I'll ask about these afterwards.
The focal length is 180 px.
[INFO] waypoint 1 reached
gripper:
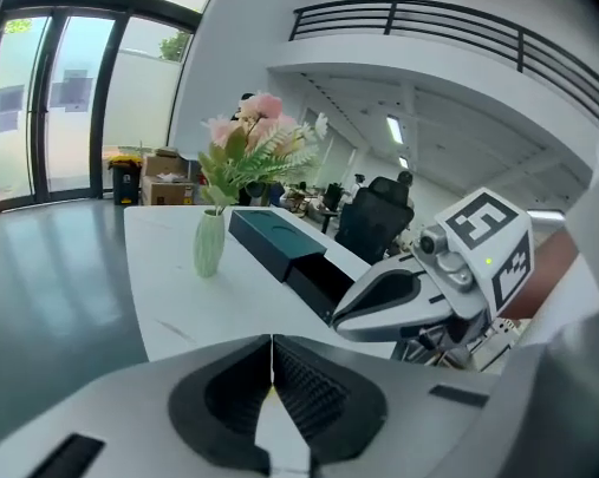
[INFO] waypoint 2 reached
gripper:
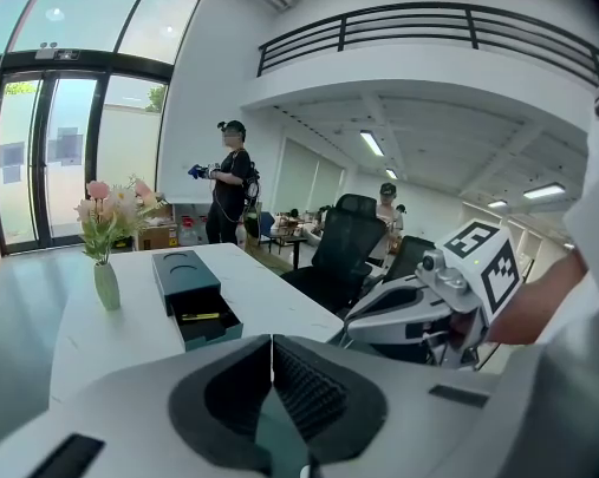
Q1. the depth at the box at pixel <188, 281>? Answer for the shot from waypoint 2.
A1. approximately 40.2 centimeters

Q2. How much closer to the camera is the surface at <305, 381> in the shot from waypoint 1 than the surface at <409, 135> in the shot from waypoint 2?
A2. 284.9 centimeters

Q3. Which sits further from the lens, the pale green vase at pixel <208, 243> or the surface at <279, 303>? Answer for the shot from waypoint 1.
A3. the surface at <279, 303>

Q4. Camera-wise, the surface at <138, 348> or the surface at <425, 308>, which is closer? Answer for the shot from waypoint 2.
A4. the surface at <425, 308>

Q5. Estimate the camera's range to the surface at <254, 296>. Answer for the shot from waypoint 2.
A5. approximately 53.2 centimeters

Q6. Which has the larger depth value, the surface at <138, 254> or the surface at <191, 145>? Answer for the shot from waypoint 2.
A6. the surface at <191, 145>

